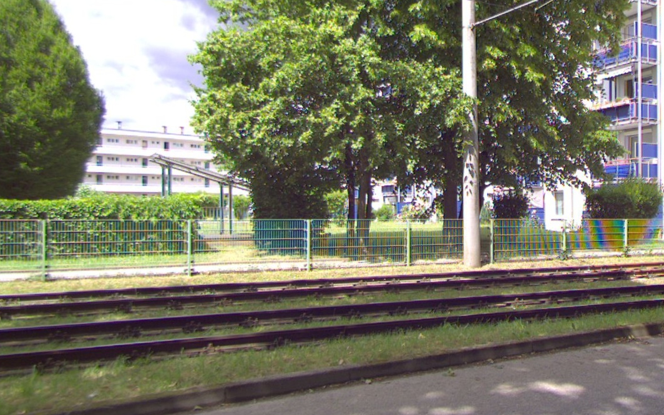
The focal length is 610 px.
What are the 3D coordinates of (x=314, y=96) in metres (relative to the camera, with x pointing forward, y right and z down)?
(17.78, -0.44, -3.04)

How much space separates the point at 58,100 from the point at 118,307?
28.3m

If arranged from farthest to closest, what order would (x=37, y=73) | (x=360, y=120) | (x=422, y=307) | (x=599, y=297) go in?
(x=37, y=73), (x=360, y=120), (x=599, y=297), (x=422, y=307)

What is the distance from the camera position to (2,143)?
119 feet

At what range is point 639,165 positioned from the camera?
1072 inches

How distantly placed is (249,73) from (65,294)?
386 inches

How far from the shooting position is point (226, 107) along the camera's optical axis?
16012 mm

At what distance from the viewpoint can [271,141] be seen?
52.4 ft

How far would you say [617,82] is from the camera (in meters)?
30.0

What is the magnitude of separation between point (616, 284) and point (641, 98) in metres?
19.8

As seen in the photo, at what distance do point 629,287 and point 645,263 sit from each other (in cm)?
546

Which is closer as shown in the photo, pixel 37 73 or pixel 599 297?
pixel 599 297

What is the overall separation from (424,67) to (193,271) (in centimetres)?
734

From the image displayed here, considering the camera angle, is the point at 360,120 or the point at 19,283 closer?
the point at 19,283

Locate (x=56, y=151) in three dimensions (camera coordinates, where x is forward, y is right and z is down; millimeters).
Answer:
(35309, -14239, -2835)

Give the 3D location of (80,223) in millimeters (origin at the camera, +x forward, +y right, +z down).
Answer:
(17481, -6480, 382)

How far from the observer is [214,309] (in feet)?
28.1

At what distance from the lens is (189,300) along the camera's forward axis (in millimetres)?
10114

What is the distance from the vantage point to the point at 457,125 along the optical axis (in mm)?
15744

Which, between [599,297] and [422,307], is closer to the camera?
[422,307]

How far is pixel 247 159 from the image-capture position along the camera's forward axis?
17315mm

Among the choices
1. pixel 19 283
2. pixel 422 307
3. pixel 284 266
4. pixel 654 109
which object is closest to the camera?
pixel 422 307

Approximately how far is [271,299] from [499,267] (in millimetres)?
6288
